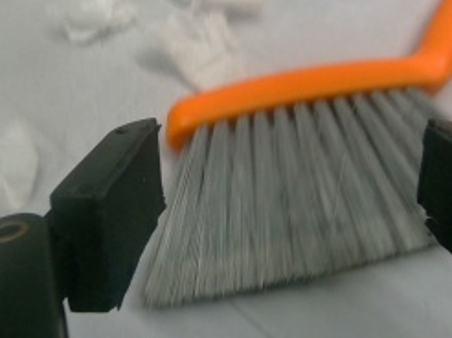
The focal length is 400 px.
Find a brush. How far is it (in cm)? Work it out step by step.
Pixel: (294, 210)
Opposite edges: (297, 70), (387, 257)
Apparent size = √((387 - 297)² + (257 - 70)²) = 208 px
Actual size ≈ 7.7 cm
Distance from the camera = focal length · actual size / apparent size = 400 · 7.7 / 208 = 14.8 cm
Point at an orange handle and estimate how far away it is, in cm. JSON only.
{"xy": [425, 70], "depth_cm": 16.8}
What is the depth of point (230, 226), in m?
0.14
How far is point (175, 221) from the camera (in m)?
0.14
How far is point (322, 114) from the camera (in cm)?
15.6
